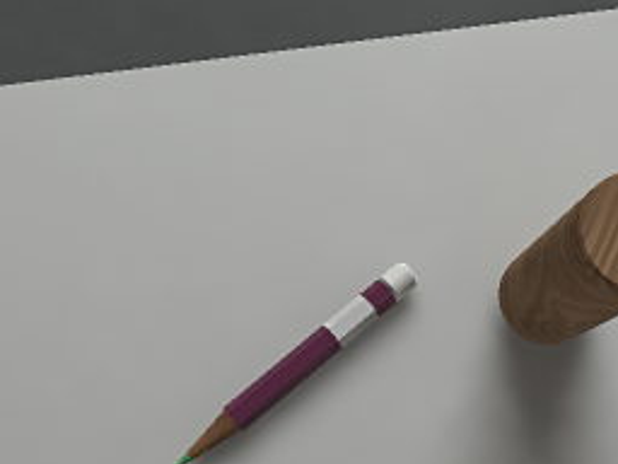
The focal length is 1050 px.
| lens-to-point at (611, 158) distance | 32.8 cm |
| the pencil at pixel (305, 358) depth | 29.9 cm |
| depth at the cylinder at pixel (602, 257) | 23.5 cm |
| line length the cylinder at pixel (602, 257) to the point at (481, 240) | 8.5 cm |
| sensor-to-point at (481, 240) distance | 31.9 cm |
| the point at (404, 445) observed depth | 30.2 cm |
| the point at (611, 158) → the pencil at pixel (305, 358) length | 11.7 cm |
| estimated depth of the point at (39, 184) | 31.6 cm |
